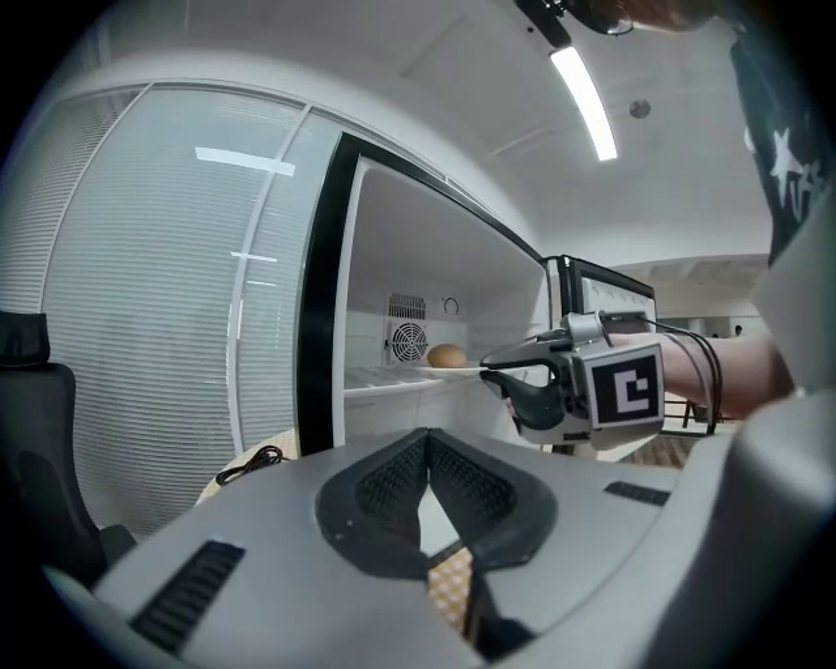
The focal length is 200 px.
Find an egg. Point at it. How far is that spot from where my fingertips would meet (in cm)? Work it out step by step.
Where the fingertips would meet: at (433, 424), depth ≈ 11.0 cm
Egg: at (447, 356), depth ≈ 28.6 cm
Forward = object depth - fingertip depth = 28.6 - 11.0 = 17.6 cm
Right of the fingertips ≈ 3.2 cm
Down from the fingertips ≈ -2.1 cm
Total distance = sqrt(forward^2 + right^2 + down^2) = sqrt(17.6^2 + 3.2^2 + (-2.1)^2) = 18.0 cm
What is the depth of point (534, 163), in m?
1.882
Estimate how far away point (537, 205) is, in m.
2.477
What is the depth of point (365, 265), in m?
0.310
